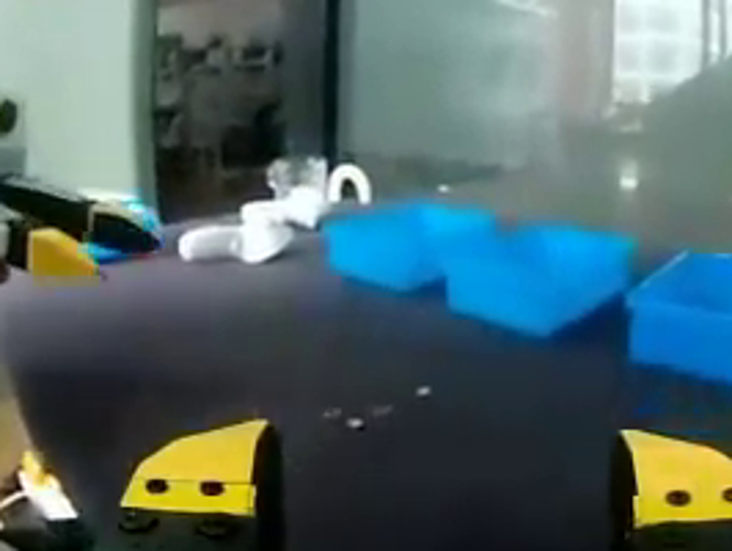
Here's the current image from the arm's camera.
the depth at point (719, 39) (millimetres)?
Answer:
About 568 mm.
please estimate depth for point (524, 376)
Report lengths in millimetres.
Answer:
Looks like 389 mm.
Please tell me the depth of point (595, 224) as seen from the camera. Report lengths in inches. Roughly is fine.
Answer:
Somewhere near 30 in.
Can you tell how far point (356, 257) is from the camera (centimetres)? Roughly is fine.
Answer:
I'd say 60 cm.
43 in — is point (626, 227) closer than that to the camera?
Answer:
yep
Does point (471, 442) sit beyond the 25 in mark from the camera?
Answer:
nope
